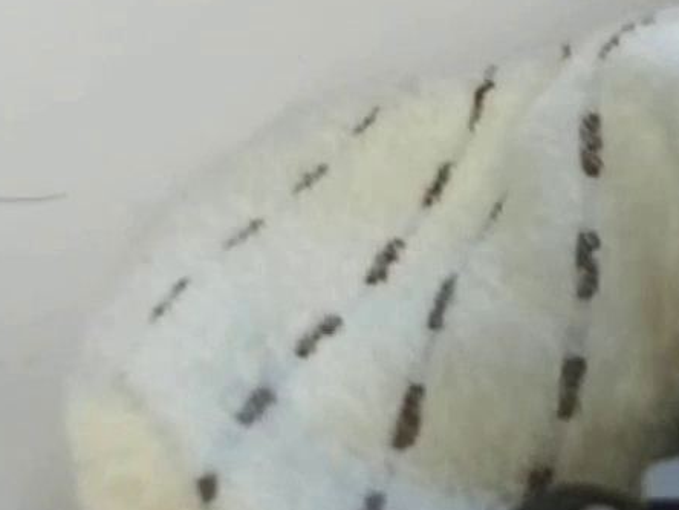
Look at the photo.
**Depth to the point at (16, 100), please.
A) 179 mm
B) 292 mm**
A)

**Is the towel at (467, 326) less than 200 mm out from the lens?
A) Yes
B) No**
A)

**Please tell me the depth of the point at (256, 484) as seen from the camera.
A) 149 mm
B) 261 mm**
A)

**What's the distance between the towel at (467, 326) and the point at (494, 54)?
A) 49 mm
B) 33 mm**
A)

